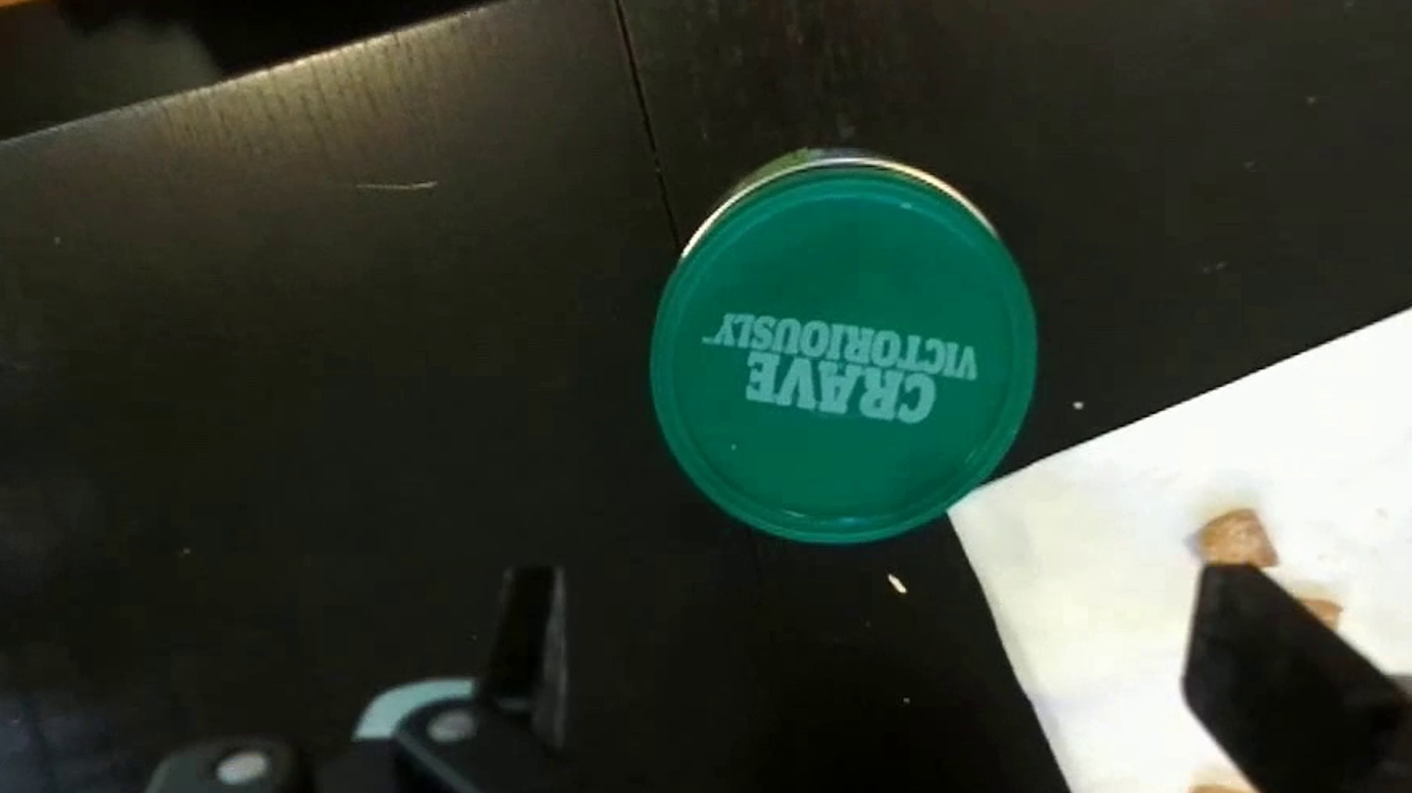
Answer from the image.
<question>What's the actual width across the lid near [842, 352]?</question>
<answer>~9 cm</answer>
